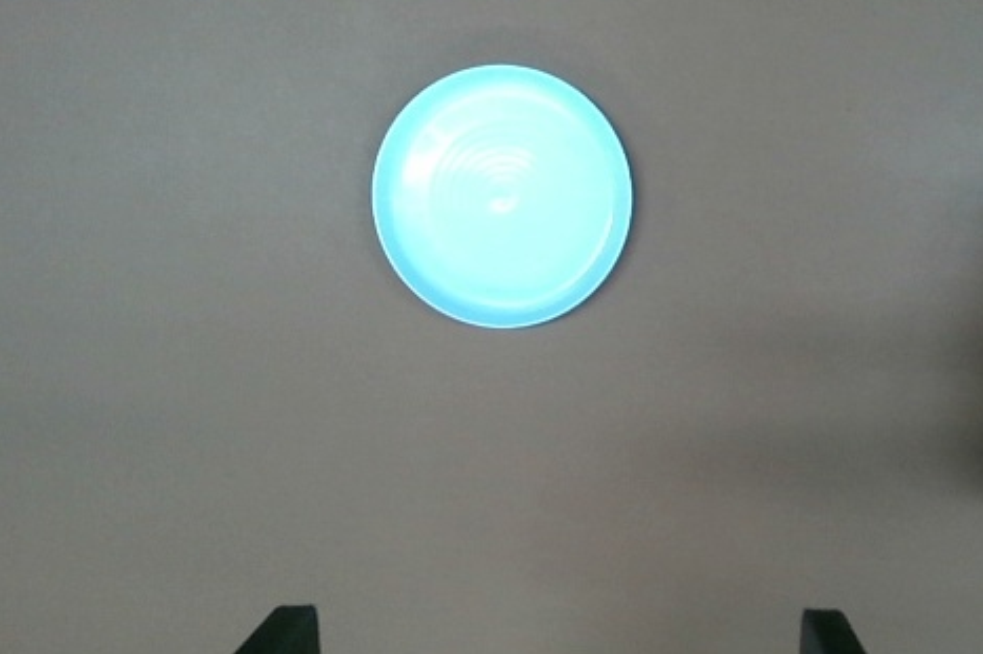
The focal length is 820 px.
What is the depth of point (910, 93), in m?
0.589
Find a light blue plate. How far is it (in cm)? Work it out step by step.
Location: (504, 181)
Edges: (502, 66), (502, 327)
Size in the image = 327 - 66 = 261 px
Real size: about 18.5 cm
Depth = focal length * real size / size in the image = 820 * 18.5 / 261 = 58.1 cm
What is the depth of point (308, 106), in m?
0.591
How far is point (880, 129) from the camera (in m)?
0.593
